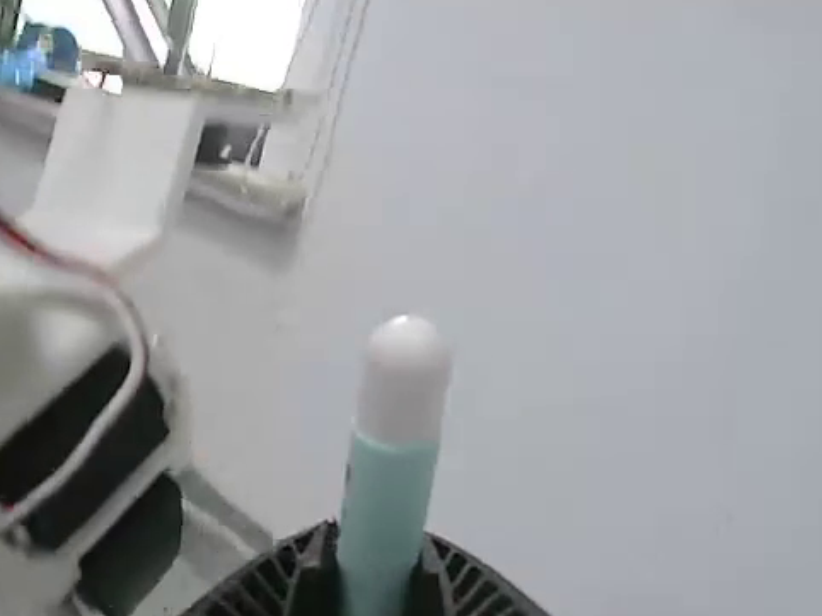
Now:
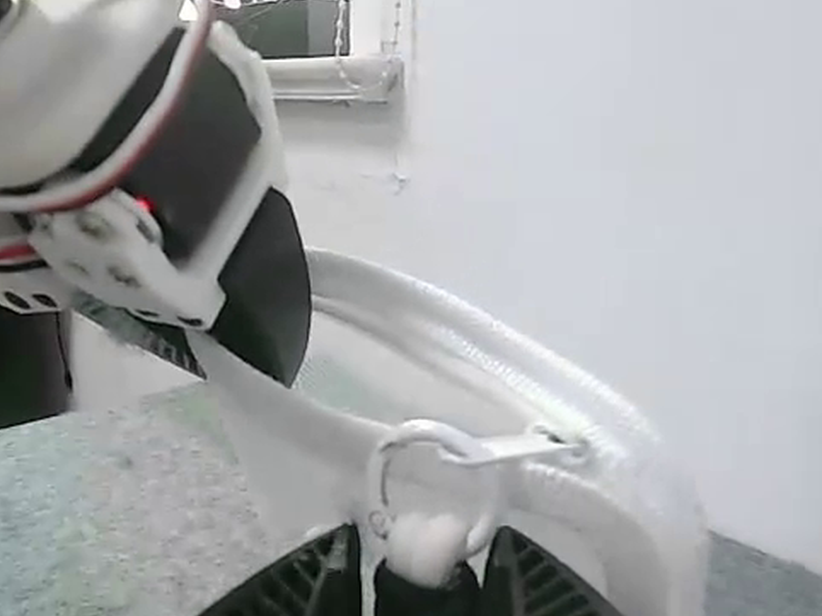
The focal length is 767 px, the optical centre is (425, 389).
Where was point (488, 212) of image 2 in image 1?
[353, 354]
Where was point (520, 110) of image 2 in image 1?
[402, 276]
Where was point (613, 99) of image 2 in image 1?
[482, 296]
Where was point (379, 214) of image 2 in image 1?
[250, 322]
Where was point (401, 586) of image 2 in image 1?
moved
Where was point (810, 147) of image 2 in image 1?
[631, 391]
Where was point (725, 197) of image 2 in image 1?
[558, 409]
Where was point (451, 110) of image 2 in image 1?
[340, 254]
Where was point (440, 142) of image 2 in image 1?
[324, 279]
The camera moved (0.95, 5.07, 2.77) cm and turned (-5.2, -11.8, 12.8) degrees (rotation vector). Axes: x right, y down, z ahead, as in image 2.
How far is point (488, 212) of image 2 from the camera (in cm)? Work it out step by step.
In image 1: (353, 354)
Lens distortion: small
Corrected for the turn = (353, 354) rotated by (5.2, 11.8, -12.8) degrees = (496, 283)
Shift in y = 283 − 212 = 71 px
Pixels from centre = 283 − 389 = -106 px
Depth = (focal length × move down − pixels from centre × move ahead) ÷ shift = (767 × 5.07 − (-106) × 2.77) ÷ 71 = (3888.69 − (-293.62)) ÷ 71 = 4182.31 ÷ 71 = 58.9 cm
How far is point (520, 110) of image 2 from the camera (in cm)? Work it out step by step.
In image 1: (402, 276)
Lens distortion: small
Corrected for the turn = (402, 276) rotated by (5.2, 11.8, -12.8) degrees = (528, 193)
Shift in y = 193 − 110 = 83 px
Pixels from centre = 193 − 389 = -196 px
Depth = (focal length × move down − pixels from centre × move ahead) ÷ shift = (767 × 5.07 − (-196) × 2.77) ÷ 83 = (3888.69 − (-542.92)) ÷ 83 = 4431.61 ÷ 83 = 53.4 cm
